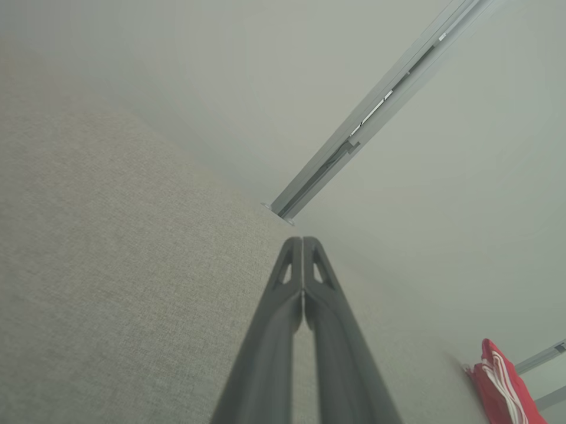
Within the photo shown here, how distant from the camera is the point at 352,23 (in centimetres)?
54.1

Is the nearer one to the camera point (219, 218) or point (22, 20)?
point (219, 218)

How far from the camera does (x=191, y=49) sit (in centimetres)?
57.5

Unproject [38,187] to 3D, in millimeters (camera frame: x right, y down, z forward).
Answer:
(-172, -17, 213)

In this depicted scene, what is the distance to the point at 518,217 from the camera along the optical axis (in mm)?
688

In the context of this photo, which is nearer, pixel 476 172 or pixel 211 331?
pixel 211 331

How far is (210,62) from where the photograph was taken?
58.3 cm

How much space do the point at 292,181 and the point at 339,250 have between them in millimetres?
235

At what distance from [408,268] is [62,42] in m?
0.94

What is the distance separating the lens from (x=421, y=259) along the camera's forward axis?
764 millimetres

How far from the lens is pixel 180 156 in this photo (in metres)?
0.38

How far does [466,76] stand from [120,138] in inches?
24.99

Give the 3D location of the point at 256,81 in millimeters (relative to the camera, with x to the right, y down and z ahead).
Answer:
(-51, -261, 594)

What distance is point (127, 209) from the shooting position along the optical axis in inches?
9.81

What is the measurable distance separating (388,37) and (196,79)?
0.38m

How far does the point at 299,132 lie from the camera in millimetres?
635

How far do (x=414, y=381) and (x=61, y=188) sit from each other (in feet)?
1.34

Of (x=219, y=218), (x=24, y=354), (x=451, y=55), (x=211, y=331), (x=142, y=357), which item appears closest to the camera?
(x=24, y=354)

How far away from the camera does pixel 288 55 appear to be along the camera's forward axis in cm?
57.0

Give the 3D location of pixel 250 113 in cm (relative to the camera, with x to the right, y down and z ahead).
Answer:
(-6.6, -20.7, 62.1)

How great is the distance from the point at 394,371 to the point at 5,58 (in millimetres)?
529

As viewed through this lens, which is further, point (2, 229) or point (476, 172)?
point (476, 172)

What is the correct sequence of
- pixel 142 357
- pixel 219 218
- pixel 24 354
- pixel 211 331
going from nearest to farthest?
1. pixel 24 354
2. pixel 142 357
3. pixel 211 331
4. pixel 219 218
